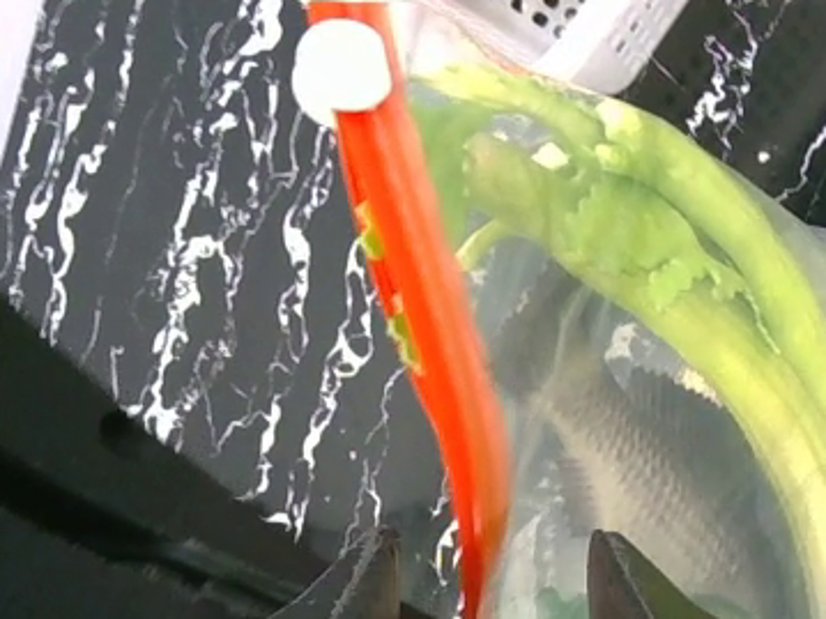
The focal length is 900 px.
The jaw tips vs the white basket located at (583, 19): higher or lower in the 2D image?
lower

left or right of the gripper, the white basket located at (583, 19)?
right

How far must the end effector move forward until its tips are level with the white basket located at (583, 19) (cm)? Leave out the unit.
23.2

